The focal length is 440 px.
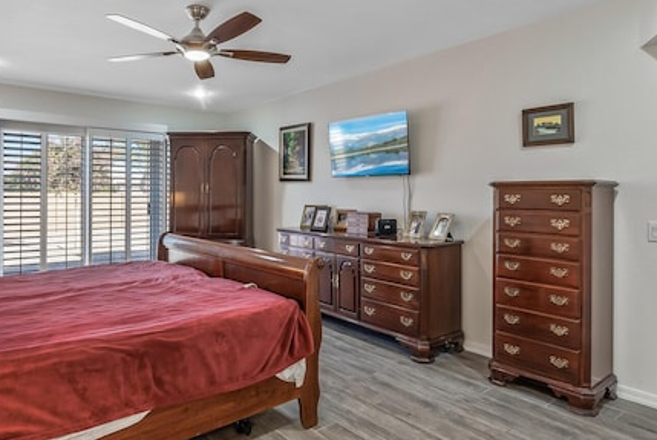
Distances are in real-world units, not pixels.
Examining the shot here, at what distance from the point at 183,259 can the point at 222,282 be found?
36.0 inches

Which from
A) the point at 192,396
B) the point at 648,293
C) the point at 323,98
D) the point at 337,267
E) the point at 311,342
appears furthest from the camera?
the point at 323,98

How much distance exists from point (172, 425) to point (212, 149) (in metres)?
4.05

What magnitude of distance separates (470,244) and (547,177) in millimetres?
789

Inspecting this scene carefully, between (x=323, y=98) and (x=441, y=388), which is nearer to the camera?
(x=441, y=388)

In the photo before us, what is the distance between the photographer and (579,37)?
3.20 metres

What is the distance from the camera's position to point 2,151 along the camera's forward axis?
448cm

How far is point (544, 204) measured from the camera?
3003 millimetres

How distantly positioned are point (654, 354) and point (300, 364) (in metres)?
2.19

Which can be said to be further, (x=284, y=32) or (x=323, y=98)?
(x=323, y=98)

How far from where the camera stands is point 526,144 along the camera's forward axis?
3.49m

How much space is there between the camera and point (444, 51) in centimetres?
392

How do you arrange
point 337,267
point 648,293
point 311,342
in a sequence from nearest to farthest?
point 311,342
point 648,293
point 337,267

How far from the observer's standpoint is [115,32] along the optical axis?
3.12m

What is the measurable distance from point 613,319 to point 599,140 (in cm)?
118

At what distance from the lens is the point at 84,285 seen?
2.79 metres

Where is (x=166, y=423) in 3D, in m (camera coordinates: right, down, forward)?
(-0.75, 0.93, 2.01)

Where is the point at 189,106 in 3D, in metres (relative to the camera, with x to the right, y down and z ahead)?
(-1.97, -1.60, 5.92)

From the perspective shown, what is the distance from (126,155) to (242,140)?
1546mm

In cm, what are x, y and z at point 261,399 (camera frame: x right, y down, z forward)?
(-37, 95, 240)

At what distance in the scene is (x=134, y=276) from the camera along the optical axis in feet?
10.1

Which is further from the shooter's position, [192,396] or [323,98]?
[323,98]

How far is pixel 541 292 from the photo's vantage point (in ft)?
10.0
